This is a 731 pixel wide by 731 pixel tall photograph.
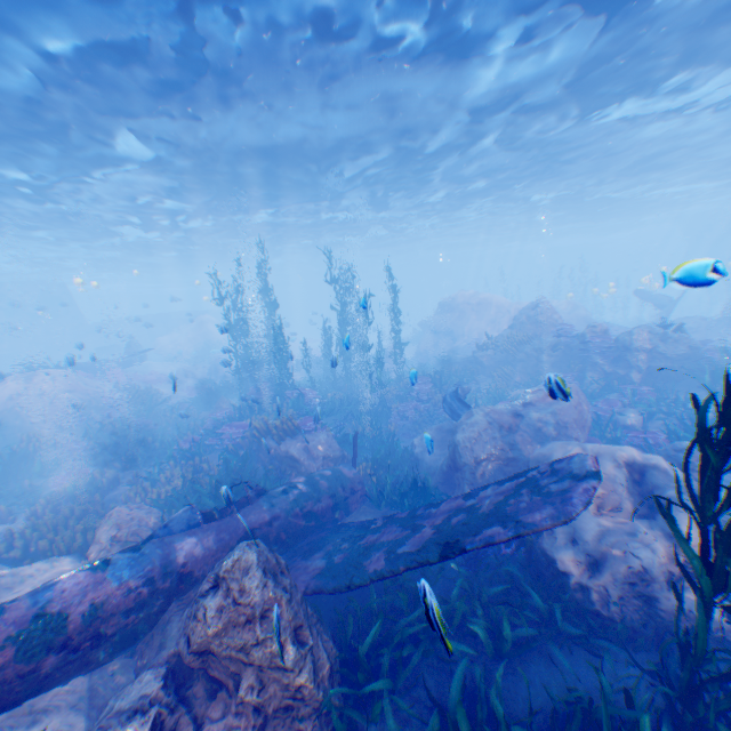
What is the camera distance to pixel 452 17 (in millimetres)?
9922

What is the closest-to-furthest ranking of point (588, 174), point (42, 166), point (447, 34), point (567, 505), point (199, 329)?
point (567, 505), point (447, 34), point (42, 166), point (588, 174), point (199, 329)

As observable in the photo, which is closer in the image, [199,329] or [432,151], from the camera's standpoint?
[432,151]

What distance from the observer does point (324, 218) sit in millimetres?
30688

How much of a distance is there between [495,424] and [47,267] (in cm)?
5068

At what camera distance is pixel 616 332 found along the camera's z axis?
2350 cm

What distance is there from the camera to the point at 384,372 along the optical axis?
23.5 metres

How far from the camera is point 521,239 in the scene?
5525 cm

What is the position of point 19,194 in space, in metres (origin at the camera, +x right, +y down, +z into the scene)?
(-18.09, -8.94, 19.14)

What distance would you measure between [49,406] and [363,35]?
19.4 meters

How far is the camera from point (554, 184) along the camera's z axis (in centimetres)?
2720

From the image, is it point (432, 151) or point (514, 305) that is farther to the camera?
point (514, 305)

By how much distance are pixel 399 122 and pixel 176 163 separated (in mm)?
10567

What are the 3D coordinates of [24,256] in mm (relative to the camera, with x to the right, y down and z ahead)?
(-31366, -10035, 33625)

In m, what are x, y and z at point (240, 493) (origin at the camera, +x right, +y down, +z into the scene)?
(-3.36, 3.46, 9.83)

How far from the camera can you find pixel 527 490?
18.9ft

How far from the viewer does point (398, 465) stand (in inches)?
504

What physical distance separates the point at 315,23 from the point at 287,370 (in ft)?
41.0

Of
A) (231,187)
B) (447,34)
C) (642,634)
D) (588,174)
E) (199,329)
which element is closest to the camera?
(642,634)

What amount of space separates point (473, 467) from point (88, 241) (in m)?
35.8

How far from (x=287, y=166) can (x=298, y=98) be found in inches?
243

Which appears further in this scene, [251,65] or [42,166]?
[42,166]

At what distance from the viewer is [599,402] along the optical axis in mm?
13898
